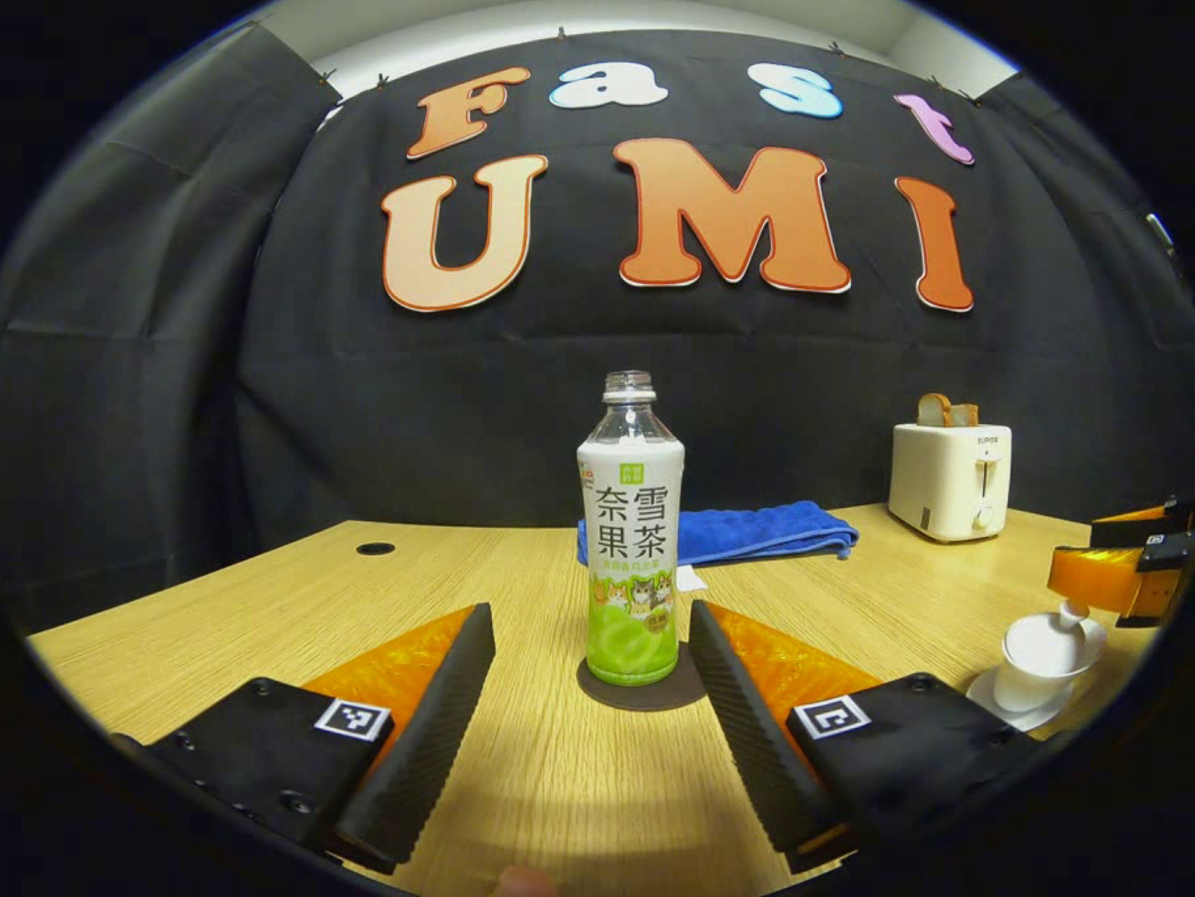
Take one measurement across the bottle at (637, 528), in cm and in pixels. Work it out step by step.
Actual size ≈ 3.9 cm
Edge pixels: (585, 528), (677, 528)
Size in the image = 677 - 585 = 92 px
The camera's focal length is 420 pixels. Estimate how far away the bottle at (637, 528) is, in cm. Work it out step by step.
Distance = focal length × actual size / size in the image = 420 × 3.9 / 92 = 17.8 cm
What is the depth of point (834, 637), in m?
0.19
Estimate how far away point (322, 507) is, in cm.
50.0
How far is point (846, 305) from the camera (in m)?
0.42
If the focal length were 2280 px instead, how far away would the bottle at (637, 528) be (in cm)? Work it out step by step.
Distance = focal length × actual size / size in the image = 2280 × 3.9 / 92 = 96.7 cm
